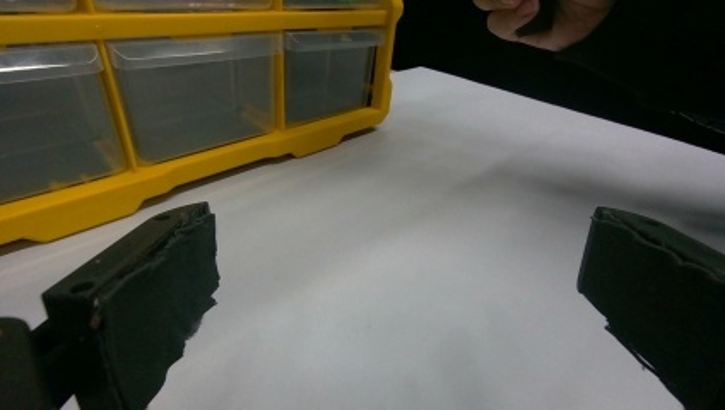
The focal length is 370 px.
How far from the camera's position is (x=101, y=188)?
229 millimetres

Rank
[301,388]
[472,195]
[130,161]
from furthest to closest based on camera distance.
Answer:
[472,195], [130,161], [301,388]

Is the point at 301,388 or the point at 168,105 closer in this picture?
the point at 301,388

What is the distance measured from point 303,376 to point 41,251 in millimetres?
172

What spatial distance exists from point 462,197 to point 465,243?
2.49 inches

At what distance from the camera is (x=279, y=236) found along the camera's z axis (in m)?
0.246

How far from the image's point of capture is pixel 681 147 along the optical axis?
1.514 feet

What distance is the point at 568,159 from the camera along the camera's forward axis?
398 millimetres

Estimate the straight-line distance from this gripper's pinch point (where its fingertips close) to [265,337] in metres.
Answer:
0.105

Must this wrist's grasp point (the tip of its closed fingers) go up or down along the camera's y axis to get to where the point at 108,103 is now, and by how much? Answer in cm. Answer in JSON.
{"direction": "up", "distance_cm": 6.9}

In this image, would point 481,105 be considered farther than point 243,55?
Yes

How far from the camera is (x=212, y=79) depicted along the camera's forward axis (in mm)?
263

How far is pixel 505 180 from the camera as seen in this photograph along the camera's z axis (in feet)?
1.129

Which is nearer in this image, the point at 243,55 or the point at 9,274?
the point at 9,274

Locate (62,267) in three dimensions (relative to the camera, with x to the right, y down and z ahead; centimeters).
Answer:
(-16.7, 3.4, 20.4)

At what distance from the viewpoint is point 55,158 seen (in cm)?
21.5

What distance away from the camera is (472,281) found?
0.228 meters

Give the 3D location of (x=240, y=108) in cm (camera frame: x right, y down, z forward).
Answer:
(-9.6, -7.6, 29.0)

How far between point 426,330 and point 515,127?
0.356 m

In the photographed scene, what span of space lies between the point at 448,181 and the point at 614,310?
0.261 metres

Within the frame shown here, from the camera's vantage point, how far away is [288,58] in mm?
298

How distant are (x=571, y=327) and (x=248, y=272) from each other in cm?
18.5

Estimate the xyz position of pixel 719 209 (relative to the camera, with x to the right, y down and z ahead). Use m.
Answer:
(0.327, 0.004, 0.338)

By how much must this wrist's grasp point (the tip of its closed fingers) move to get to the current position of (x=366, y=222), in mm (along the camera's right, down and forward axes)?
(-7, 5, 154)

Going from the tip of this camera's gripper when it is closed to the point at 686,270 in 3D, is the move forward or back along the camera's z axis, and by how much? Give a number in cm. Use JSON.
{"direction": "back", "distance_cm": 5.3}

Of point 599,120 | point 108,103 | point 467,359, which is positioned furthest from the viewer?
point 599,120

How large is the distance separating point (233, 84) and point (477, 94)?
413 mm
